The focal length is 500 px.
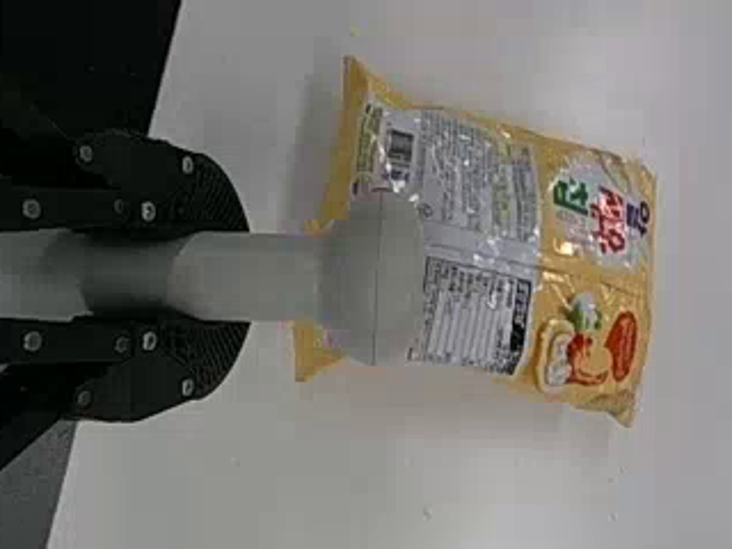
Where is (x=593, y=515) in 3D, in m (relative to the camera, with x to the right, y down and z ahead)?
(0.177, 0.188, 0.373)

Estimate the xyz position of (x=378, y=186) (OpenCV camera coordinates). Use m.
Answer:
(0.007, -0.049, 0.275)

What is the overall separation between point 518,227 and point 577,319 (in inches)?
2.57

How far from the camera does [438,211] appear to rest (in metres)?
0.272

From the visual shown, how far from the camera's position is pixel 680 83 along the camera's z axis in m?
0.398

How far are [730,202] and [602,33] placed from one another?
0.624 ft

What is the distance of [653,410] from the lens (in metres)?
0.389

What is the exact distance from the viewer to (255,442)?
0.302m

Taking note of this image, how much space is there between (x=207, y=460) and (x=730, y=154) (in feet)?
1.581

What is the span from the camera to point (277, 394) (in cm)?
30.5

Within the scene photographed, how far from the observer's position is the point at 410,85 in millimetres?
329

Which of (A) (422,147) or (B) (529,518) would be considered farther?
(B) (529,518)

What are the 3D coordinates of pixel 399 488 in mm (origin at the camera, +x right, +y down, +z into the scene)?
(22, 142, 328)

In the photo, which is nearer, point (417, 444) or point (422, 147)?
point (422, 147)

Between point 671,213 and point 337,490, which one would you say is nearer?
point 337,490

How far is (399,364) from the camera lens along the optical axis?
32.6cm

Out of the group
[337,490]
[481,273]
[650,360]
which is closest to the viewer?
[481,273]

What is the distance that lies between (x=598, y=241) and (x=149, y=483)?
0.297m

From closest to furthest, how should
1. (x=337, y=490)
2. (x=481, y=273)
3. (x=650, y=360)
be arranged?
(x=481, y=273), (x=337, y=490), (x=650, y=360)

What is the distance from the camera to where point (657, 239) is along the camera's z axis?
1.281ft

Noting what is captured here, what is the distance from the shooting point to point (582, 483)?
0.370 meters

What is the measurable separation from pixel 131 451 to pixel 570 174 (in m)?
0.304

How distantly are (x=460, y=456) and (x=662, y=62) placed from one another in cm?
35.6
